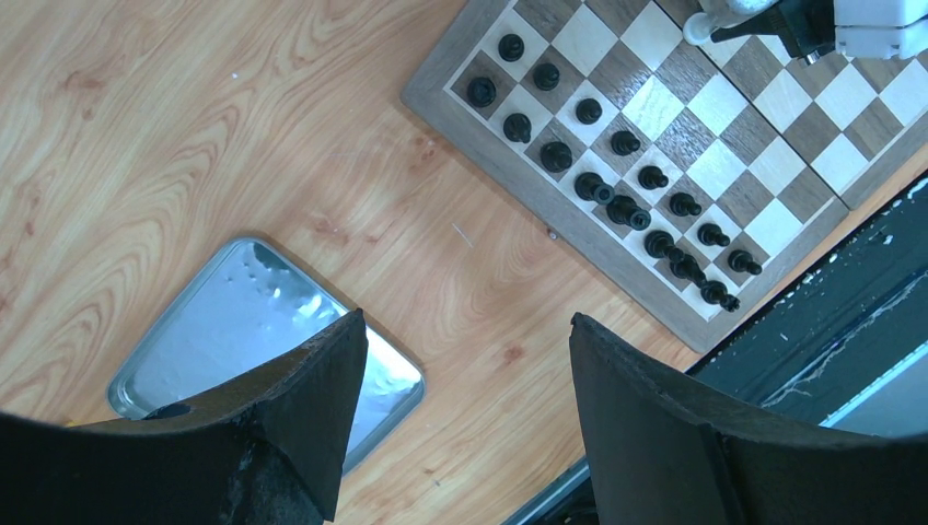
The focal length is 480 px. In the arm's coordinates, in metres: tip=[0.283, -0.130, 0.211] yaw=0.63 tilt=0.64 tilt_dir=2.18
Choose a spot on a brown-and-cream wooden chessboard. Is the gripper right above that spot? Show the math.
Brown-and-cream wooden chessboard: at (775, 136)
Going straight down, the gripper lands at: (465, 221)
Error right in the image: about 0.204 m
Error up in the image: about 0.063 m
Image right, in the arm's axes = (cos(yaw), sin(yaw)) = (cos(0.63), sin(0.63)) = (0.808, 0.589)
Image up, in the arm's axes = (-sin(yaw), cos(yaw)) = (-0.589, 0.808)
Move = error right * image right + error up * image up = 0.204 * (0.808, 0.589) + 0.063 * (-0.589, 0.808) = (0.128, 0.171) m
Target = tip + move = (0.283, -0.130) + (0.128, 0.171) = (0.411, 0.041) m
Distance to move = sqrt(0.128^2 + 0.171^2) = 0.214 m
Lined up (within 0.02 m)? 0.214 >= 0.02, so no
